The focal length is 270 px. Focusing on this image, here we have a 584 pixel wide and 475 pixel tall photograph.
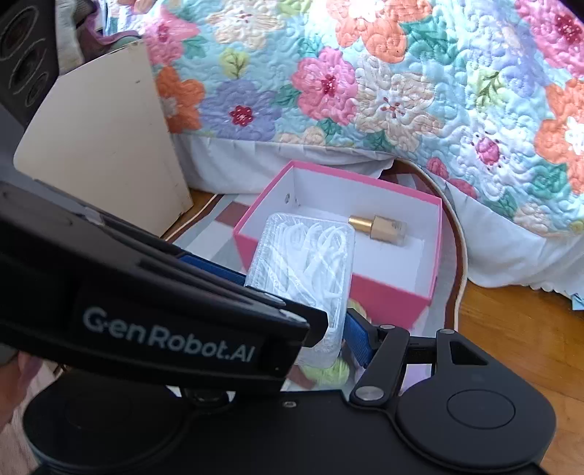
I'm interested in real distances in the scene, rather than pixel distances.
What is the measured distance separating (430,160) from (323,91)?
227 millimetres

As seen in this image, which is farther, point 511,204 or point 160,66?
point 160,66

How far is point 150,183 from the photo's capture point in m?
0.454

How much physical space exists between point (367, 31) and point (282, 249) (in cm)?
35.1

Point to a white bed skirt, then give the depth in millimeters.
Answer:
[511,256], 332 millimeters

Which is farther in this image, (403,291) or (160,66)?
(160,66)

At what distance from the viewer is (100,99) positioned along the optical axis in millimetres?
289

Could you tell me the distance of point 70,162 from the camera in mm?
289

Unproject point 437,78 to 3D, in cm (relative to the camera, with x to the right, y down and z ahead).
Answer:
(19.6, -23.1, 26.6)

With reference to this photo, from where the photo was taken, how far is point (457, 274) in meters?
0.414

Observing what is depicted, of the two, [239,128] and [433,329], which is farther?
[239,128]

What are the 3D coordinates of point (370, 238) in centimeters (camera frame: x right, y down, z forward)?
(14.9, -2.7, 48.6)

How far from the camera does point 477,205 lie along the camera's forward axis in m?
0.353

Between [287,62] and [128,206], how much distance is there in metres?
0.397

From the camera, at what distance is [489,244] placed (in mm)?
361

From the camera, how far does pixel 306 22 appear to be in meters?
0.361

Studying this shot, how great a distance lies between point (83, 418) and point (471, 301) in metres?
0.522

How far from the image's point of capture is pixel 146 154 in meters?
0.418
